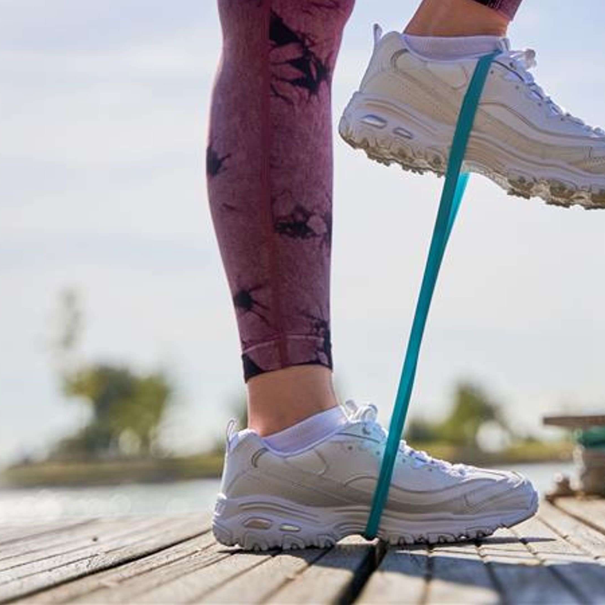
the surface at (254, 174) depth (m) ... 1.29
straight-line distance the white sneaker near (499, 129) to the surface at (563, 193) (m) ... 0.07
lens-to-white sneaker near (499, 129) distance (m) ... 1.31
